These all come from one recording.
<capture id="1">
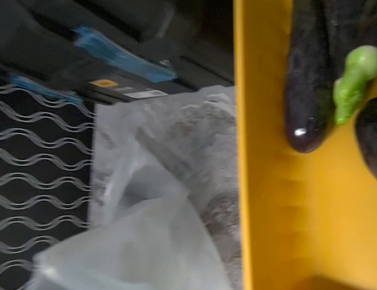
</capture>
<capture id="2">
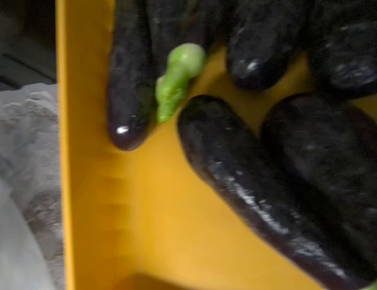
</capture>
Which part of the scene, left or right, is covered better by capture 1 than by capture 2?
left
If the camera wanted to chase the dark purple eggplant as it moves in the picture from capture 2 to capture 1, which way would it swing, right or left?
right
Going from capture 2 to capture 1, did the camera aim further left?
yes
